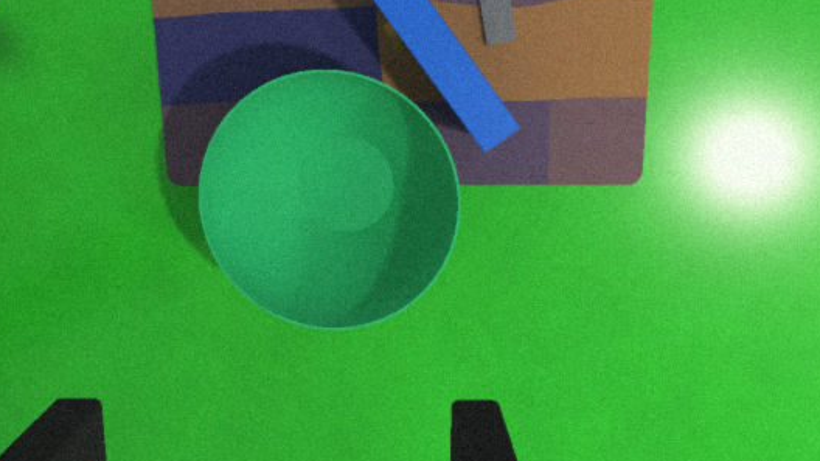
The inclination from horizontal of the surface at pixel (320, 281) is 53 deg.
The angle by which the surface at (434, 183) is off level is 53 deg.
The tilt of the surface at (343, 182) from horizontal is 0 deg.
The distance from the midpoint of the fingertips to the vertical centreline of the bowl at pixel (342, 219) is 4.0 cm.
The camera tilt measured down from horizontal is 76 deg.
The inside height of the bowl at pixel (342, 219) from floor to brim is 5.9 cm.
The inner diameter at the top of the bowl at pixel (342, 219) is 13.1 cm.
